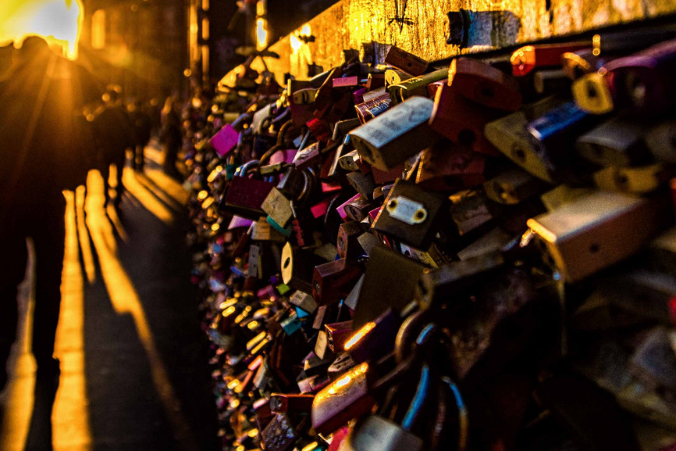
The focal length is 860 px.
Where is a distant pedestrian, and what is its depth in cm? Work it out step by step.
Location: (26, 191)
Opposite edges: (0, 390), (33, 36)
Size in pixels = √((33 − 0)² + (390 − 36)²) = 356 px
Real size ≈ 173.1 cm
Depth = focal length × real size / size in pixels = 860 × 173.1 / 356 = 418.2 cm
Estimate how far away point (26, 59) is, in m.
4.449
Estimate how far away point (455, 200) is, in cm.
173.4
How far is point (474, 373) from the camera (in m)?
1.441
